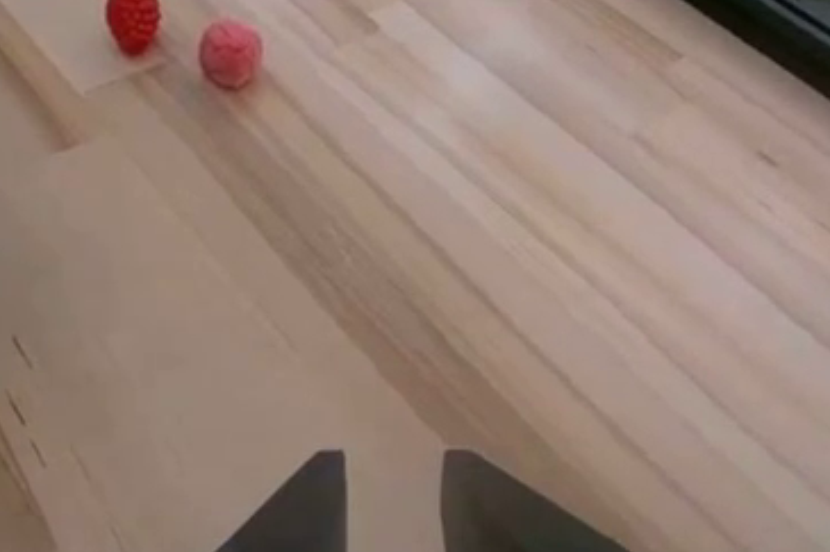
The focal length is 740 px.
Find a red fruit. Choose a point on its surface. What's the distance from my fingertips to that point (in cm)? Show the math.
Where the fingertips would meet: at (404, 472), depth ~ 10.9 cm
Red fruit: at (135, 10), depth ~ 30.2 cm
Forward = object depth - fingertip depth = 30.2 - 10.9 = 19.3 cm
Right of the fingertips ~ -9.2 cm
Down from the fingertips ~ -15.8 cm
Distance = sqrt(forward**2 + right**2 + down**2) = sqrt(19.3**2 + (-9.2)**2 + (-15.8)**2) = 26.6 cm
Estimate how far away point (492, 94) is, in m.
0.322
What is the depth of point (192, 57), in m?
0.316
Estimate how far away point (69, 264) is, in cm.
25.2
